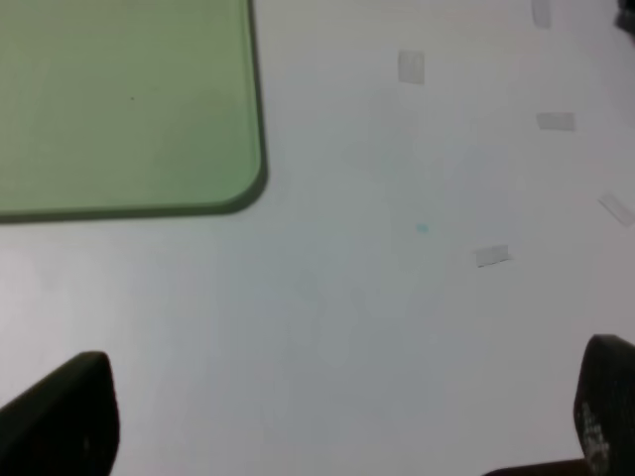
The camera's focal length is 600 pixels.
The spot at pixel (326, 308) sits 39.4 cm from the camera.
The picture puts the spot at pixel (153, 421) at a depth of 35.7 cm.
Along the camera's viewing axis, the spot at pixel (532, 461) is 38.1 cm out.
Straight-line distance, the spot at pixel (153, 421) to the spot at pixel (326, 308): 12.5 cm.
